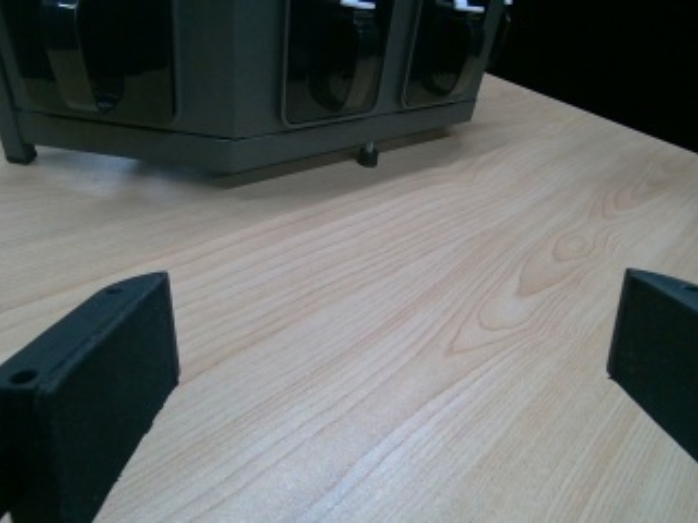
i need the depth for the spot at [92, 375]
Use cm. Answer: The camera is 6.7 cm from the spot at [92, 375].
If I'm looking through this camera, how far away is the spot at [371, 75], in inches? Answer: 11.6 in, roughly.
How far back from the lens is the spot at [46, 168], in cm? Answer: Roughly 29.3 cm from the viewpoint.
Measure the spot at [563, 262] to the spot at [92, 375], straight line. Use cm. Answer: Roughly 30.1 cm in a straight line.
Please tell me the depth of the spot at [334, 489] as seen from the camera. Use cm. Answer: Somewhere near 16.2 cm.
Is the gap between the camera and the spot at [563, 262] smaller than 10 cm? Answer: no
